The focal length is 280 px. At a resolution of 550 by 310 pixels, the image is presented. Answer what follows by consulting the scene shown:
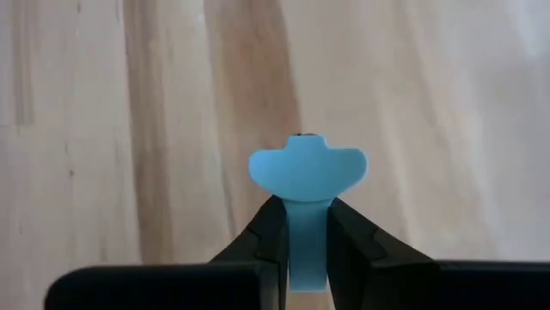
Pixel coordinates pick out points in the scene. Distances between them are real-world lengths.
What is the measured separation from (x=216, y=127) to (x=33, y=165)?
94 millimetres

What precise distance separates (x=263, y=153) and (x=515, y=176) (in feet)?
0.464

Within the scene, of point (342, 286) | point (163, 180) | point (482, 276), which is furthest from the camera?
point (163, 180)

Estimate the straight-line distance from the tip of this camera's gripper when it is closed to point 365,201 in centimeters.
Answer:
4.7

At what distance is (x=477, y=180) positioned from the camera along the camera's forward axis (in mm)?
146

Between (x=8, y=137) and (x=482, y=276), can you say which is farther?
(x=8, y=137)

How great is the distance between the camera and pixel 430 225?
14.2 centimetres

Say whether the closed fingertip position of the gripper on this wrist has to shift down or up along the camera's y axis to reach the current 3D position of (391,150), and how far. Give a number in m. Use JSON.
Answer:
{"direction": "up", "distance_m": 0.022}

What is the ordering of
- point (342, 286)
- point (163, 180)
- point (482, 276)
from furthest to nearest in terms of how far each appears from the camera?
point (163, 180) → point (342, 286) → point (482, 276)

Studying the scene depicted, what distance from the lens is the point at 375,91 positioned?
152mm

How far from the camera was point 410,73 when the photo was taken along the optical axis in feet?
0.508

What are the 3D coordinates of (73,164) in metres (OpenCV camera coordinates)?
(-0.105, 0.004, 0.140)

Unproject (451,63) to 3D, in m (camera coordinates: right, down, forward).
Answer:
(0.097, -0.053, 0.157)

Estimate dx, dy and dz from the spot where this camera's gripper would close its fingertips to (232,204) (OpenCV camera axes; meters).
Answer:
(-0.035, 0.005, 0.031)

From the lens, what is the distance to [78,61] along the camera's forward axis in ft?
0.489

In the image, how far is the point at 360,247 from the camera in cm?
6.5

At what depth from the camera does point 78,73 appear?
0.148m

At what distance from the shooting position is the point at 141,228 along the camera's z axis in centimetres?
13.6

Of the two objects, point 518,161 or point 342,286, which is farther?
point 518,161

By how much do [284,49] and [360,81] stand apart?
0.045 meters

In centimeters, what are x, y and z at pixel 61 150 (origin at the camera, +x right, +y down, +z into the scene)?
(-11.1, -0.3, 14.1)

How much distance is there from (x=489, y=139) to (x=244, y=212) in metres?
0.136

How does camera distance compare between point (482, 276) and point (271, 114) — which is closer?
point (482, 276)

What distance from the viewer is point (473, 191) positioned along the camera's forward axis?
0.145 m

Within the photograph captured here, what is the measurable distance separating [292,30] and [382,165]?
3.51 inches

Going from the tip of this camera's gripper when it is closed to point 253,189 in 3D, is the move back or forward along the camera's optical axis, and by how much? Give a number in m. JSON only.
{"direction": "forward", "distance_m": 0.032}

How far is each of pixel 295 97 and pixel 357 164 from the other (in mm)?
69
